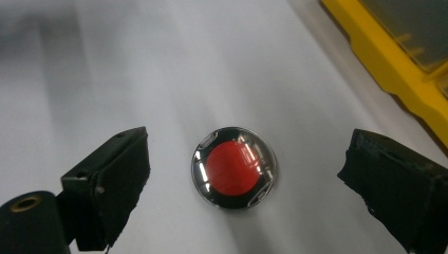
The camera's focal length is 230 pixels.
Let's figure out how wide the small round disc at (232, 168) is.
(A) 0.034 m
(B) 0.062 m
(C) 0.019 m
(B) 0.062 m
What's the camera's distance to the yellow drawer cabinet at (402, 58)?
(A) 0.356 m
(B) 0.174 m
(B) 0.174 m
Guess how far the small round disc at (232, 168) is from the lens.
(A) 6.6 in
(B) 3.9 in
(A) 6.6 in
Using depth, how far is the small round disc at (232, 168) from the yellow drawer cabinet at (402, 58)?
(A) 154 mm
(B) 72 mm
(A) 154 mm
